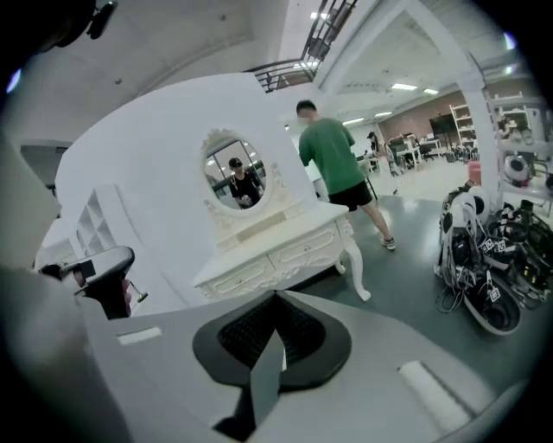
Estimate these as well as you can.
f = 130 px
**Question:** Need depth of pixel 171,278 from the camera.
**Answer:** About 104.4 centimeters from the camera.

**Question:** Compute the depth of the dressing table located at 276,246 in camera coordinates. Not visible? Then just say unknown.
**Answer:** I'd say 63.6 centimeters.

